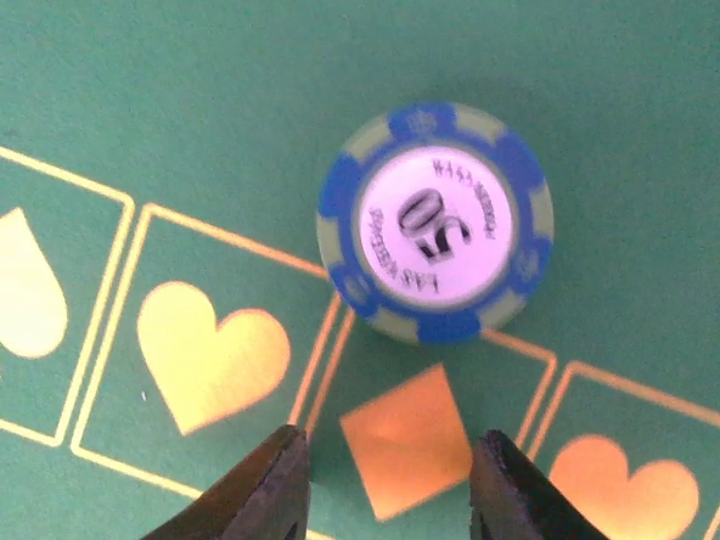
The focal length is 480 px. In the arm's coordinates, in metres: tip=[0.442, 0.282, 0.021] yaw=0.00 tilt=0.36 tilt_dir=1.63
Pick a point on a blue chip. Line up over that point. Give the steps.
Blue chip: at (436, 213)
Spot straight below the gripper: (395, 449)
Offset right in the picture ≈ 0.007 m
Offset up in the picture ≈ 0.047 m
Picture right, in the arm's axes = (cos(yaw), sin(yaw)) = (cos(0.00), sin(0.00)) = (1.000, 0.000)
Picture up, in the arm's axes = (-sin(yaw), cos(yaw)) = (0.000, 1.000)
Move = offset right * picture right + offset up * picture up = 0.007 * (1.000, 0.000) + 0.047 * (0.000, 1.000) = (0.007, 0.047) m
Target = tip + move = (0.442, 0.282) + (0.007, 0.047) = (0.449, 0.329) m
Distance to move = sqrt(0.007^2 + 0.047^2) = 0.048 m
Already lined up (within 0.02 m)? 0.048 >= 0.02, so no
